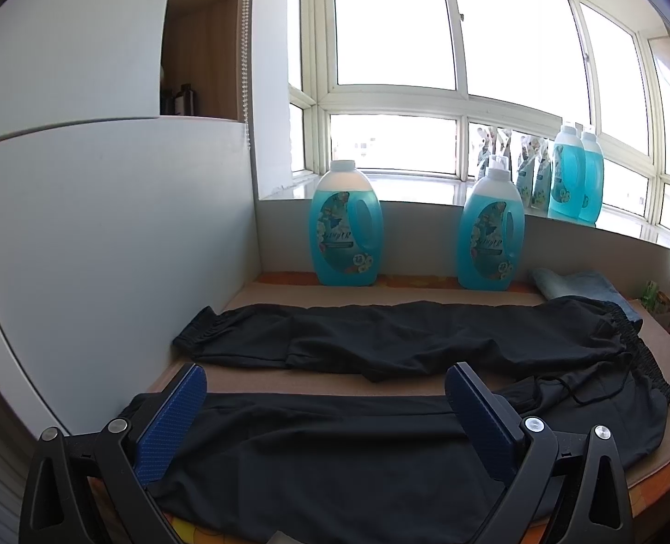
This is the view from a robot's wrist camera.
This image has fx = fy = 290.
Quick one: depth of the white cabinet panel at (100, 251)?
Roughly 25.9 cm.
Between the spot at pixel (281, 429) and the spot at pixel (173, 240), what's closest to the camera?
The spot at pixel (281, 429).
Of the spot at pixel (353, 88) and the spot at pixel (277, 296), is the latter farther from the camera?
No.
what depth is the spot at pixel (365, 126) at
Roughly 129.1 cm.
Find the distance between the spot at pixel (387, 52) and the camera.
Roughly 108.9 cm.
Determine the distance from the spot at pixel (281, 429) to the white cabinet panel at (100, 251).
Roughly 30.3 cm.
